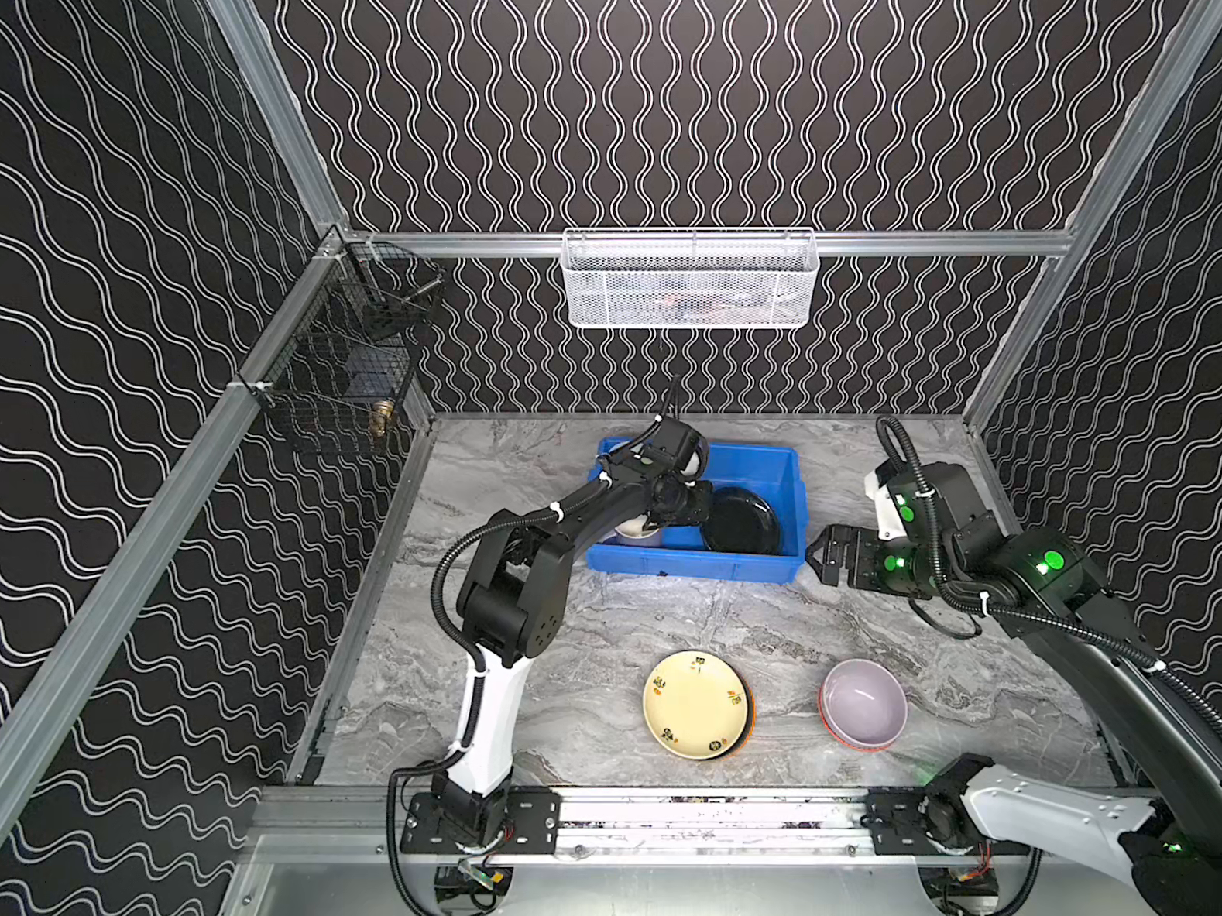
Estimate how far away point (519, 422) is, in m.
1.22
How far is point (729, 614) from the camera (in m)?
0.95
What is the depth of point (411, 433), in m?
1.25
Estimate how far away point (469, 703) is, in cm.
60.8
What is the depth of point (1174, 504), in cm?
75.0
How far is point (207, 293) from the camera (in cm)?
68.2
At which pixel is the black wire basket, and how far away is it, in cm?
(340, 379), 95.0 cm
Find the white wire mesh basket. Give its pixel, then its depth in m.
(760, 286), 0.963 m
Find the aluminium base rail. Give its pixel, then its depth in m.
(547, 826), 0.751 m
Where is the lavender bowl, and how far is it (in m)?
(863, 704), 0.831 m
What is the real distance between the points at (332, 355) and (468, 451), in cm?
29.9
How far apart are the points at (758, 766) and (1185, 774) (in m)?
0.51
